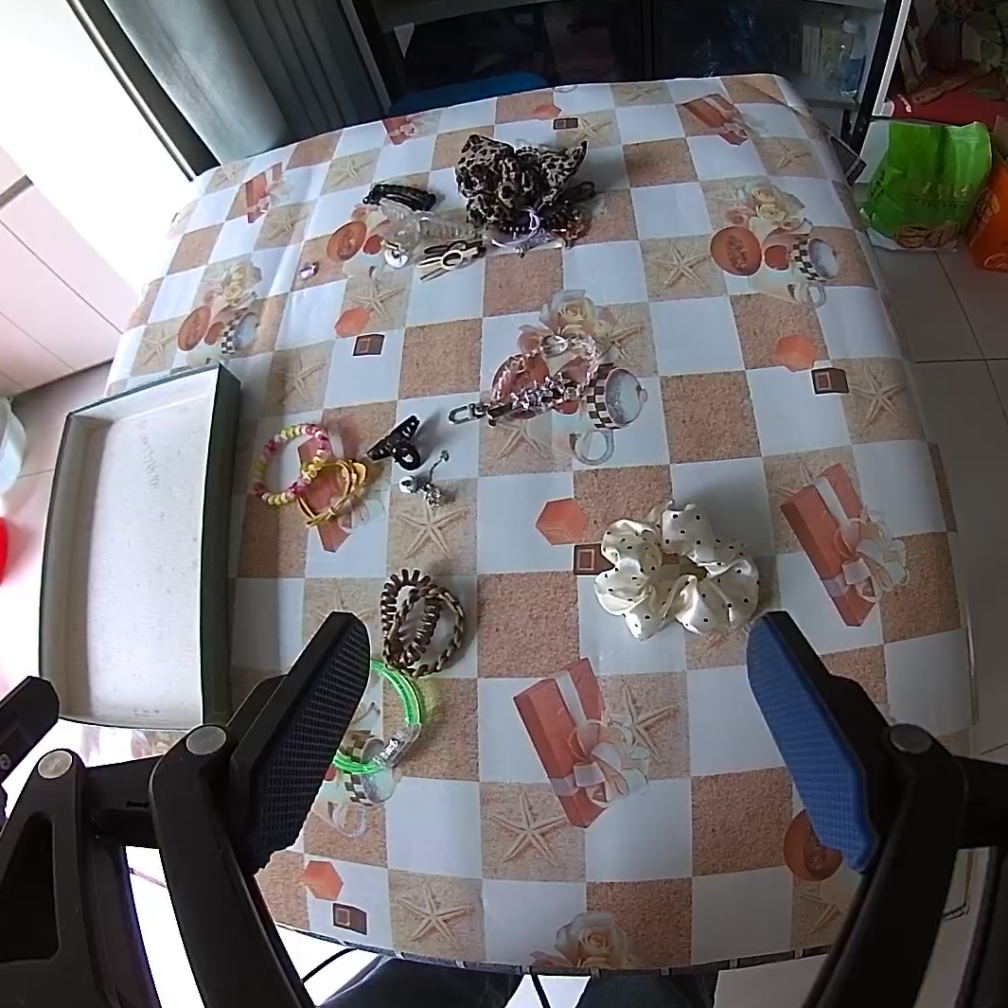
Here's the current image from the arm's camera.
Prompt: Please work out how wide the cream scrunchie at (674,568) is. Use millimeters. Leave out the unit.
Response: 71

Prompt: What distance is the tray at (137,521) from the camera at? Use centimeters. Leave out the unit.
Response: 40.9

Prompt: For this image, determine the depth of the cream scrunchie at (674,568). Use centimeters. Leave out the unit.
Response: 32.5

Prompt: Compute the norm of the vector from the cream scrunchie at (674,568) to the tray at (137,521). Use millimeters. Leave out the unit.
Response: 437

